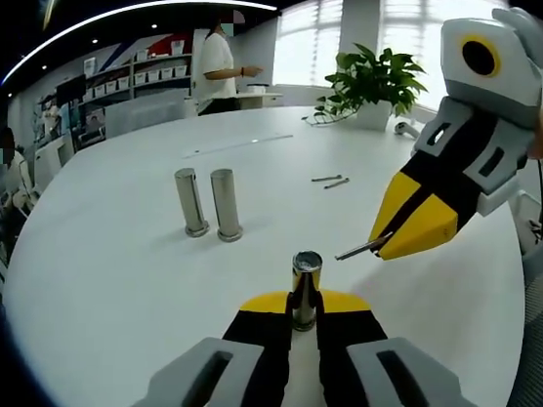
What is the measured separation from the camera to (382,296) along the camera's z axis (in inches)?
5.26

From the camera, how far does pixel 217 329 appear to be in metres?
0.12

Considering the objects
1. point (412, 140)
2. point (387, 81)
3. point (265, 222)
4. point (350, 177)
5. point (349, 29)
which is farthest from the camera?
point (349, 29)

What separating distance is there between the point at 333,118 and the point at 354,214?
69.5cm

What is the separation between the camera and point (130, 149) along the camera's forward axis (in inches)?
19.07

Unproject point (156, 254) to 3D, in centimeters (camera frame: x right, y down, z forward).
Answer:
(-11.2, 4.8, 17.4)

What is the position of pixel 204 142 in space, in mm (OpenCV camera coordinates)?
(-170, -151, 484)

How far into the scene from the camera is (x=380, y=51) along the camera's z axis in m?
1.79

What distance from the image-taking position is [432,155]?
0.10 meters

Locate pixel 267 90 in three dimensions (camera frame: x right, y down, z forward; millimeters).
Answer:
(-155, -2347, 3863)

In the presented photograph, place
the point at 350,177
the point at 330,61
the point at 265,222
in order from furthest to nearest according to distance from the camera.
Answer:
the point at 330,61 > the point at 350,177 > the point at 265,222

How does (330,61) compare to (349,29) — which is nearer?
(349,29)

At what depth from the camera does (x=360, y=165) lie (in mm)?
364

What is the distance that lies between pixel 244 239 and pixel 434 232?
0.520 feet

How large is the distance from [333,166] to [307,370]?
1.062ft

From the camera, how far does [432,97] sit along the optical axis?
151.6 cm

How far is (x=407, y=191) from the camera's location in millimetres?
100

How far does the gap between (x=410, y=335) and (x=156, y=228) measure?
0.841 feet

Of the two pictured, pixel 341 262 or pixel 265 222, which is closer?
pixel 341 262

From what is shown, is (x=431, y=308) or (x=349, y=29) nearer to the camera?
(x=431, y=308)

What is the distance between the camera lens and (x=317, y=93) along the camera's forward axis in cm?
290.5

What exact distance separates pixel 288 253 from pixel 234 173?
0.18 m

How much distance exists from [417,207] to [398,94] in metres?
0.74
